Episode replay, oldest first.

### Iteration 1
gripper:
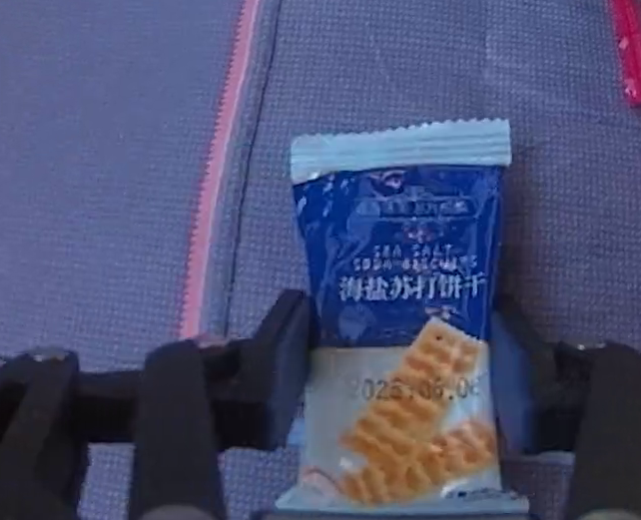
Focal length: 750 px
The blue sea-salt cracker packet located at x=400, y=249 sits 15 cm from the camera.

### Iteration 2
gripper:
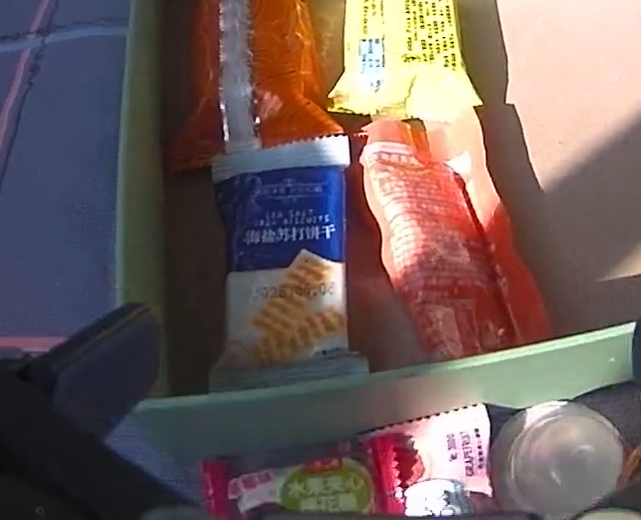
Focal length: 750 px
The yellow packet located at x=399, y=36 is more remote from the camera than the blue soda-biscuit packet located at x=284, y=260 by 4 cm.
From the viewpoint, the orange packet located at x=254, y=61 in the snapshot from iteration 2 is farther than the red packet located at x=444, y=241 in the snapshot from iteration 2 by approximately 4 cm.
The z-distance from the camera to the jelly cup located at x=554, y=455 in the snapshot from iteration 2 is 21 cm.
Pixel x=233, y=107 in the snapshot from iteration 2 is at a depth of 29 cm.
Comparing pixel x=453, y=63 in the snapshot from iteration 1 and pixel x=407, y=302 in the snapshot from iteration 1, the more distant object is pixel x=453, y=63 in the snapshot from iteration 1.
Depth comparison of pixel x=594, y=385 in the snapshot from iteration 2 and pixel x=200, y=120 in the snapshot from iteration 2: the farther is pixel x=200, y=120 in the snapshot from iteration 2.
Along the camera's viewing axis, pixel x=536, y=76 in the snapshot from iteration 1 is 19 cm out.
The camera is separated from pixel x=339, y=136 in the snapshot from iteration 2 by 28 cm.
